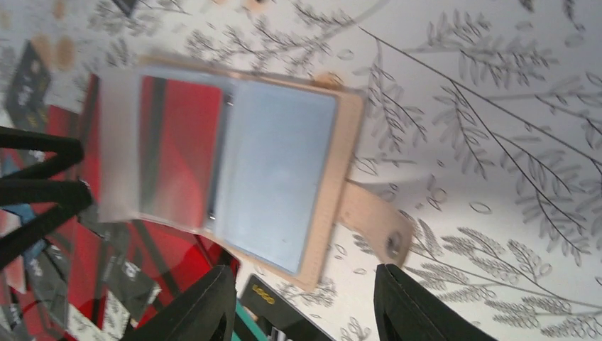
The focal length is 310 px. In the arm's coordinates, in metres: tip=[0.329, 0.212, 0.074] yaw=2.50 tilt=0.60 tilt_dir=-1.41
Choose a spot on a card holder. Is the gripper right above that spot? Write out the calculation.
Card holder: pixel (279, 195)
Going straight down, the gripper lands at: (365, 237)
Error right in the image ≈ -0.044 m
Error up in the image ≈ 0.019 m
Image right, in the arm's axes = (cos(yaw), sin(yaw)) = (cos(2.50), sin(2.50)) = (-0.801, 0.598)
Image up, in the arm's axes = (-sin(yaw), cos(yaw)) = (-0.598, -0.801)
Move = error right × image right + error up × image up = -0.044 × (-0.801, 0.598) + 0.019 × (-0.598, -0.801) = (0.024, -0.042) m
Target = tip + move = (0.329, 0.212) + (0.024, -0.042) = (0.353, 0.170) m
Distance to move = √(0.024² + (-0.042)²) = 0.048 m
Lined up (within 0.02 m)? 0.048 ≥ 0.02, so no
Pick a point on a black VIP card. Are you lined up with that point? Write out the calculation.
Black VIP card: pixel (23, 103)
Going straight down, the gripper lands at: (365, 237)
Error right in the image ≈ -0.339 m
Error up in the image ≈ 0.098 m
Image right, in the arm's axes = (cos(yaw), sin(yaw)) = (cos(2.50), sin(2.50)) = (-0.801, 0.598)
Image up, in the arm's axes = (-sin(yaw), cos(yaw)) = (-0.598, -0.801)
Move = error right × image right + error up × image up = -0.339 × (-0.801, 0.598) + 0.098 × (-0.598, -0.801) = (0.213, -0.281) m
Target = tip + move = (0.329, 0.212) + (0.213, -0.281) = (0.542, -0.069) m
Distance to move = √(0.213² + (-0.281)²) = 0.353 m
Lined up (within 0.02 m)? 0.353 ≥ 0.02, so no
